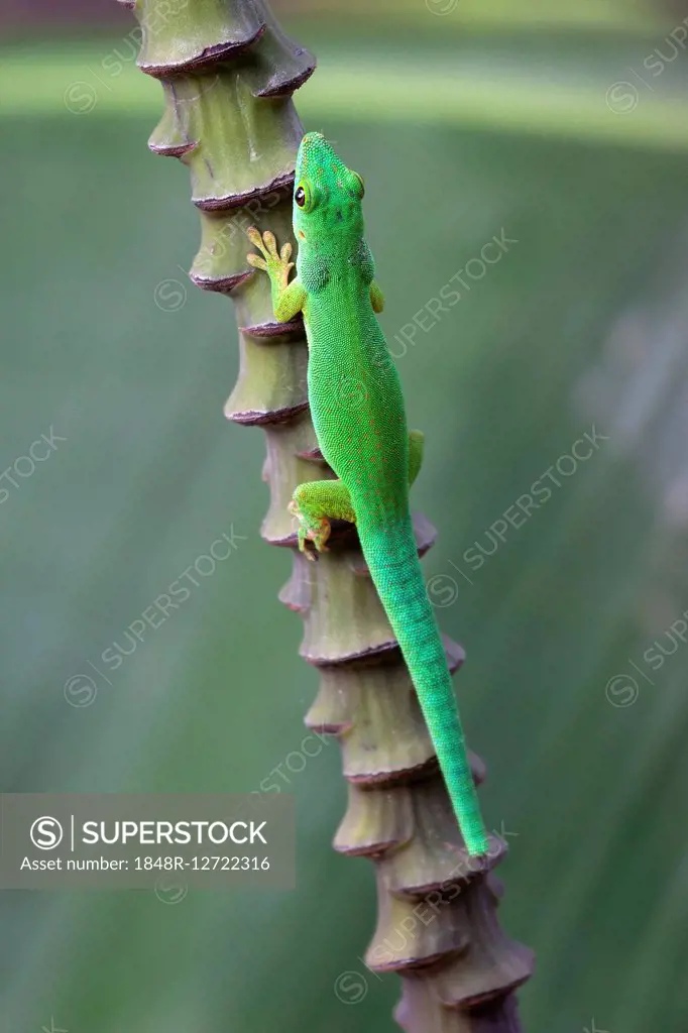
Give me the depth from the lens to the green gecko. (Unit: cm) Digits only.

30.2

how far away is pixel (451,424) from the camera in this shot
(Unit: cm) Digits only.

40.2

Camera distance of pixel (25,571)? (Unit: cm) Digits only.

39.5

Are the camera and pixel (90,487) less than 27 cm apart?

no

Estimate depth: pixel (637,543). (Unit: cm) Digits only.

40.4

